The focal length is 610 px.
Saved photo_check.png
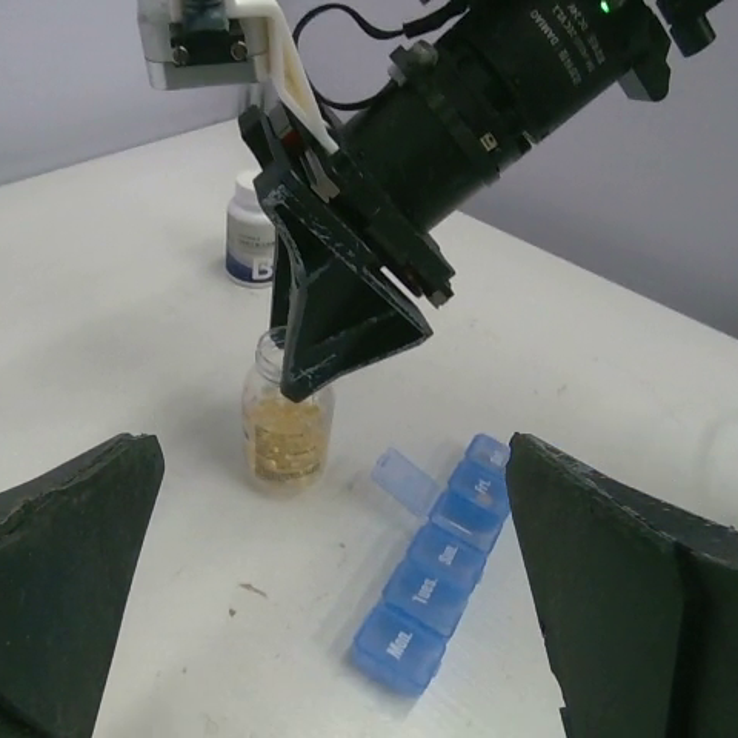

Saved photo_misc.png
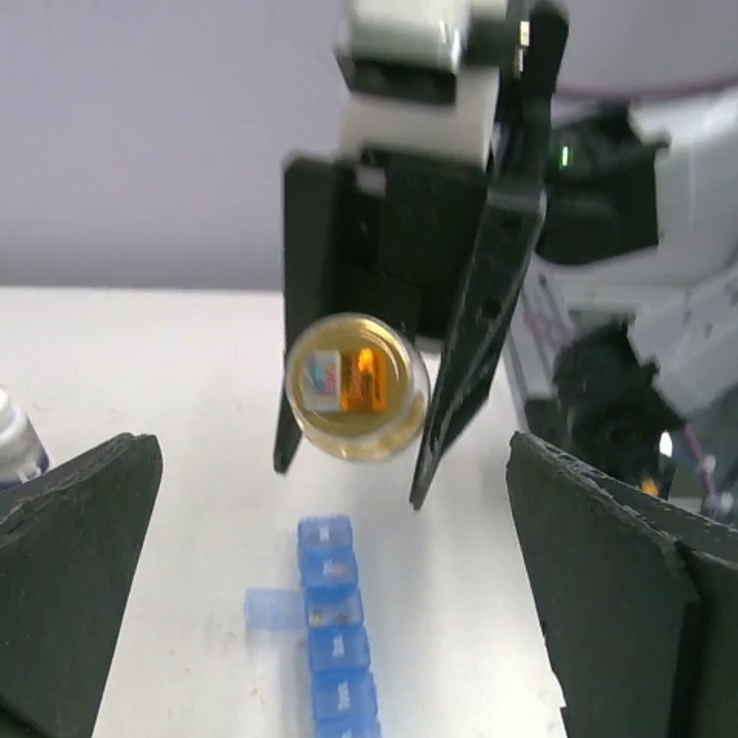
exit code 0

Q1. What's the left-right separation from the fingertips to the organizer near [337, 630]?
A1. Right: 5 millimetres

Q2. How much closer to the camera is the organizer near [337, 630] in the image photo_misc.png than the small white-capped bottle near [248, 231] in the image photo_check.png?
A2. 89 millimetres

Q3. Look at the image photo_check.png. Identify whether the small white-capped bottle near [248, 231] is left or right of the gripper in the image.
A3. Left

